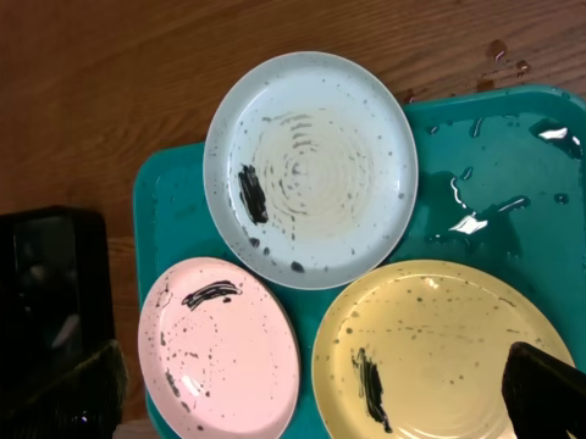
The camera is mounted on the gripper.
Question: I want to know how far point (321, 109) is from the camera. I need it in centimetres.
Answer: 31.6

Question: Point (210, 265) nearer to the lens than point (391, 244)?
Answer: nope

Question: Ranking point (158, 179) and point (327, 173) by distance from the camera, which comes out farther?
Answer: point (158, 179)

Question: What's the camera depth reading for point (382, 412) in centimetres?
Answer: 31.3

